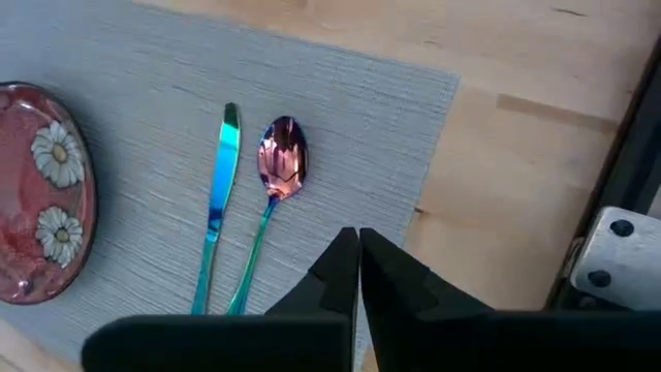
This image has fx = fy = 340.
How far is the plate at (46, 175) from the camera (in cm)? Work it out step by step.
Real span ≈ 18.7 cm
Opposite edges: (48, 93), (48, 299)
Apparent span = 299 - 93 = 206 px
Distance = focal length × real span / apparent span = 340 × 18.7 / 206 = 30.9 cm
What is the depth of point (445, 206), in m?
0.225
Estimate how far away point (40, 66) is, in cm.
32.9
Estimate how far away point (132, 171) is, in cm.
29.7
